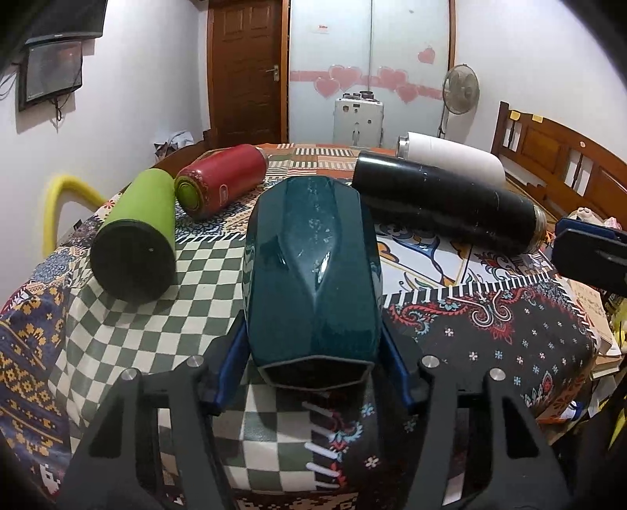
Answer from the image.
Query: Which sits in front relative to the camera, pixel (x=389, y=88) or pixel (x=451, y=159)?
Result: Pixel (x=451, y=159), it seems.
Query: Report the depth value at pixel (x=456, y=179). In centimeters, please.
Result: The camera is 17.7 cm from pixel (x=456, y=179).
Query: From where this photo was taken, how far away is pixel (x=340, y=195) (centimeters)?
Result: That's 11.0 cm.
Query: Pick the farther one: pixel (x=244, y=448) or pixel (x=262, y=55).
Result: Looks like pixel (x=262, y=55).
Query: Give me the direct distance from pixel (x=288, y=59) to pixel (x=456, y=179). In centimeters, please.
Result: Close to 203.3 cm.
